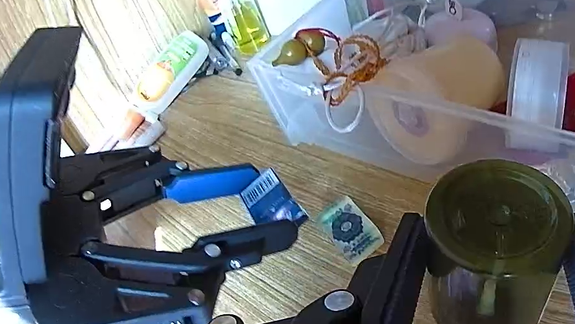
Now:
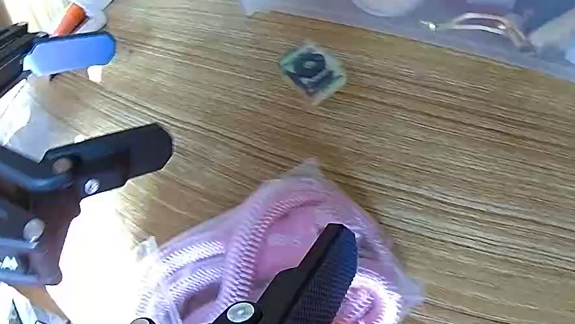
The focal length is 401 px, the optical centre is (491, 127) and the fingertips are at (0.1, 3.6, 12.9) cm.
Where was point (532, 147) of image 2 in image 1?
[562, 323]
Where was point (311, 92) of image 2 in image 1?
[349, 255]
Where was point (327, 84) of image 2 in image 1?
[364, 247]
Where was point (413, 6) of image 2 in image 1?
[451, 153]
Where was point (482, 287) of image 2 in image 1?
out of view
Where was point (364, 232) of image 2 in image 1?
out of view
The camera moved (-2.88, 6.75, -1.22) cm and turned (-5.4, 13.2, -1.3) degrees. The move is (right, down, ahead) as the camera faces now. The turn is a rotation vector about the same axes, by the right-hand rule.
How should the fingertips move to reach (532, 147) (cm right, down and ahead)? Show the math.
Same point in image 1: (562, 323)
Lens distortion: too large to triangulate
Depth: about 19.7 cm
Right of the camera = (x - centre x) * depth / focal length = (532 - 491) * 19.7 / 401 = 2.0 cm
Down from the camera = (y - centre y) * depth / focal length = (147 - 127) * 19.7 / 401 = 1.0 cm
From the fingertips = (right, down, depth) - fingertips = (2.0, 1.0, 19.7) - (0.1, 3.6, 12.9) = (1.9, -2.6, 6.8) cm
Between the fingers? no
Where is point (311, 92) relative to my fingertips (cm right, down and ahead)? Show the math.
Same point in image 1: (349, 255)
Lens distortion: too large to triangulate
Depth: about 19.5 cm
Right of the camera: about -9.4 cm
Down from the camera: about -1.8 cm
From the fingertips = (right, down, depth) - fingertips = (-9.4, -1.8, 19.5) - (0.1, 3.6, 12.9) = (-9.5, -5.4, 6.6) cm
Between the fingers? no
